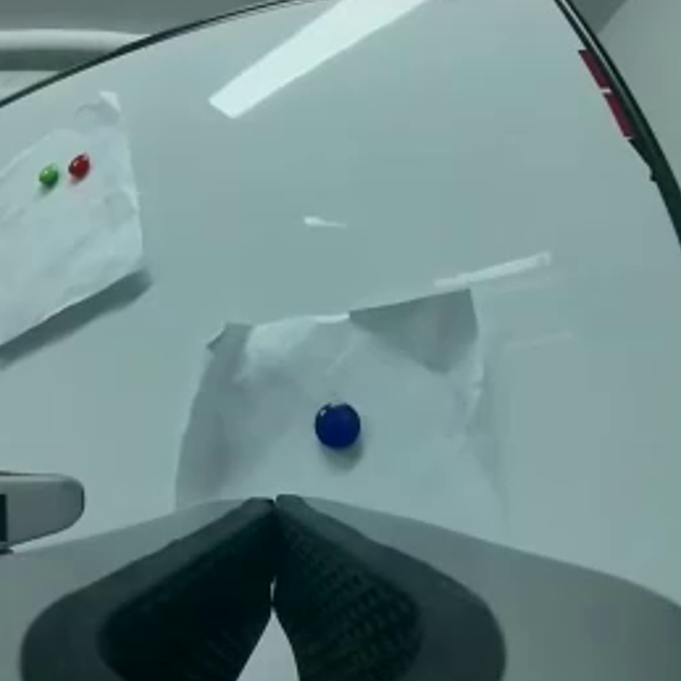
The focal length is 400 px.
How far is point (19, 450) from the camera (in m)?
0.311
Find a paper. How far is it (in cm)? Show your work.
Location: (403, 361)
Edge pixels: (202, 386), (487, 414)
Span in pixels = √((487 − 202)² + (414 − 386)²) = 286 px
Actual span ≈ 19.6 cm
Distance from the camera = focal length × actual span / span in pixels = 400 × 19.6 / 286 = 27.4 cm
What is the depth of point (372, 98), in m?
0.342
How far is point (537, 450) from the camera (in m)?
0.212
